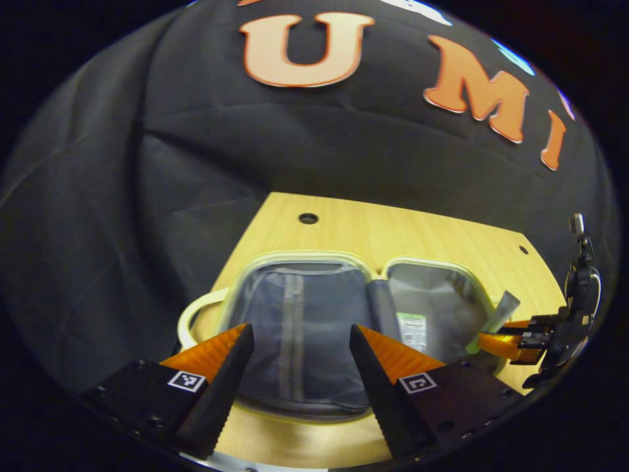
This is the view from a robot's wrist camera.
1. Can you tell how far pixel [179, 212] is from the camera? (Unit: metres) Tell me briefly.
From where the picture was taken, pixel [179, 212] is about 0.613 m away.
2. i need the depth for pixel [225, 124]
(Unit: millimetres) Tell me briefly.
The camera is separated from pixel [225, 124] by 463 mm.
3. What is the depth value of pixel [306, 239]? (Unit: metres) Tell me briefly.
The range from the camera to pixel [306, 239] is 0.485 m.
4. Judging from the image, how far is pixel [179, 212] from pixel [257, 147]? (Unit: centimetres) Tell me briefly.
The segment joining pixel [179, 212] and pixel [257, 147] has a length of 37.4 cm.
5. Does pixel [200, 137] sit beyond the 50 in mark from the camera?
No
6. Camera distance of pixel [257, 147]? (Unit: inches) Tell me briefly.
The camera is separated from pixel [257, 147] by 20.7 in.
